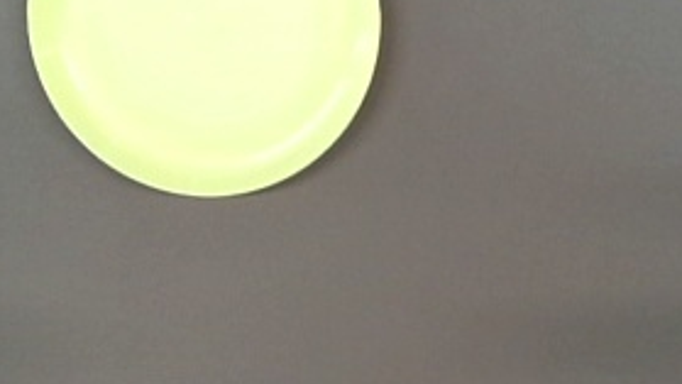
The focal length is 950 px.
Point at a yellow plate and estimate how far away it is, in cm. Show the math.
Pixel: (206, 13)
Edges: (28, 15), (380, 15)
Span in pixels = 380 - 28 = 352 px
Actual span ≈ 18.5 cm
Depth = focal length * actual span / span in pixels = 950 * 18.5 / 352 = 49.9 cm
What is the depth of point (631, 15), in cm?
49.4
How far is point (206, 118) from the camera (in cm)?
51.5
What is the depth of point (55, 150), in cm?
52.6
